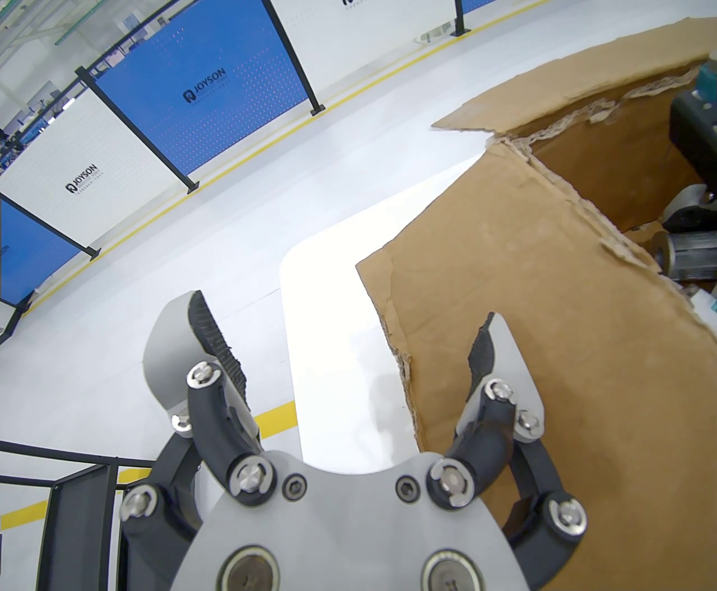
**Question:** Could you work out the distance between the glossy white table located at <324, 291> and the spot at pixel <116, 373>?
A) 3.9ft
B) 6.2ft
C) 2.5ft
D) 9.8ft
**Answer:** B)

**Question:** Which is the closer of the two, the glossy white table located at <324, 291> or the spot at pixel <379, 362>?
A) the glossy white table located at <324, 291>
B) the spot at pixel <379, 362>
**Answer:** B)

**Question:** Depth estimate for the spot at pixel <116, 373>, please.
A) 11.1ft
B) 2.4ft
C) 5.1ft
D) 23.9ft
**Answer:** C)

